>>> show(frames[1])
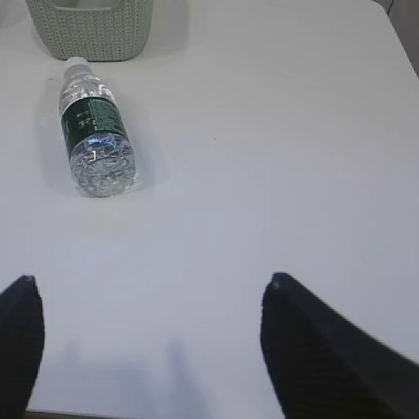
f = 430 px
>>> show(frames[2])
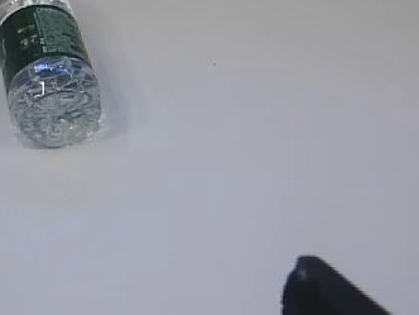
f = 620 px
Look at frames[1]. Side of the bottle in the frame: left.
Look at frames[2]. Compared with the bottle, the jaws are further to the right in the image.
